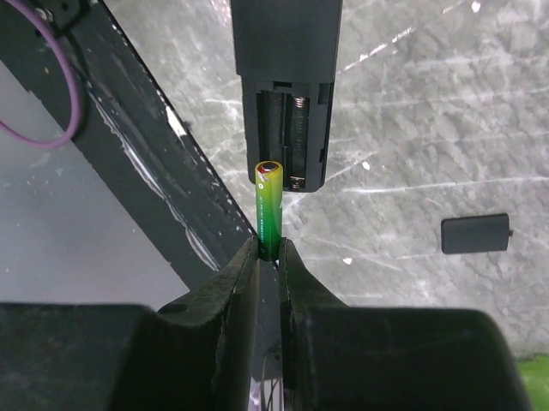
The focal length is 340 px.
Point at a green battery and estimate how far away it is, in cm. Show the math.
Pixel: (269, 175)
Edges: (268, 161), (268, 260)
Size in pixels = 260 − 161 = 99 px
True size ≈ 3.7 cm
Distance = focal length × true size / size in pixels = 340 × 3.7 / 99 = 12.7 cm
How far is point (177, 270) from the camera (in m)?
0.401
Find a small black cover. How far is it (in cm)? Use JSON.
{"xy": [483, 233], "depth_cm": 31.1}
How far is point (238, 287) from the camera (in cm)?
8.9
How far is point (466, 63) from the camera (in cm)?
26.0
